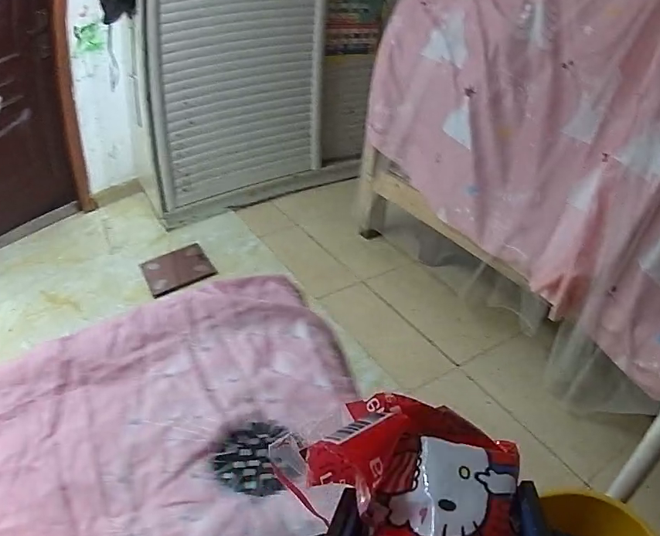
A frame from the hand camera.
The spot at column 283, row 265 sits 5.8 feet from the camera.
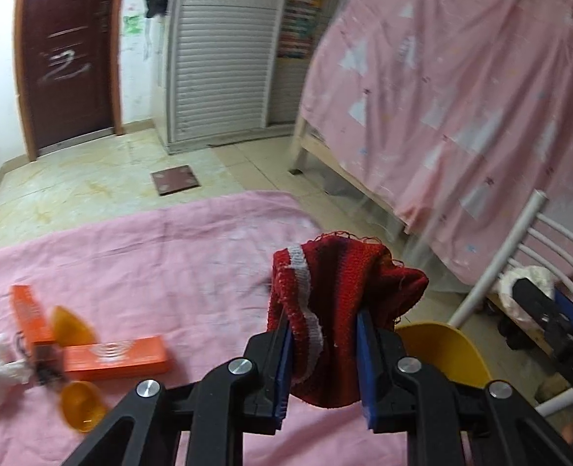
The spot at column 112, row 382 sits 0.6 feet from the camera.
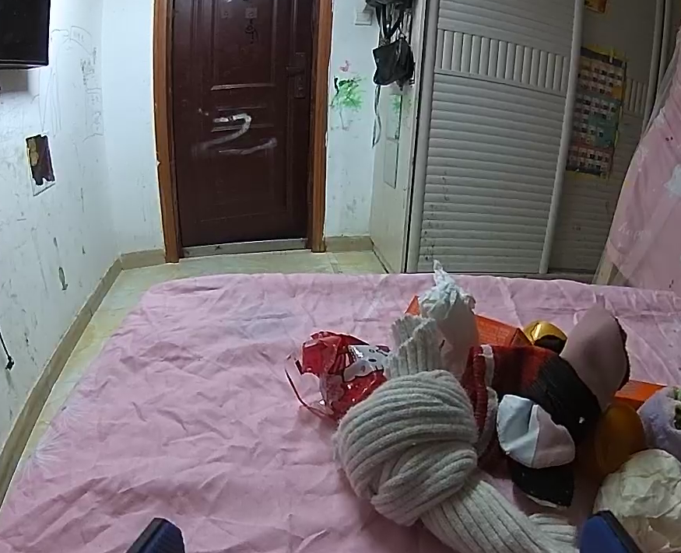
The spot at column 600, row 21 sits 6.2 feet from the camera.
